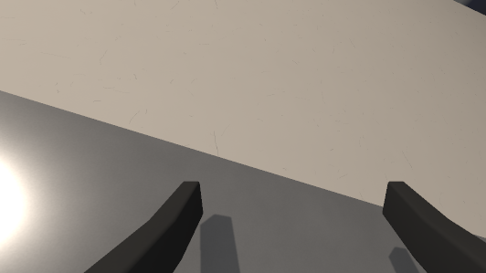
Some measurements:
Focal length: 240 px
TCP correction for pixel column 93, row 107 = left 11.6 cm and up 3.8 cm
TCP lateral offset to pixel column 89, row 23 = left 14.3 cm
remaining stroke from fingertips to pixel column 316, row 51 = 18.7 cm
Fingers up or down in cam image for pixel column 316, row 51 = up
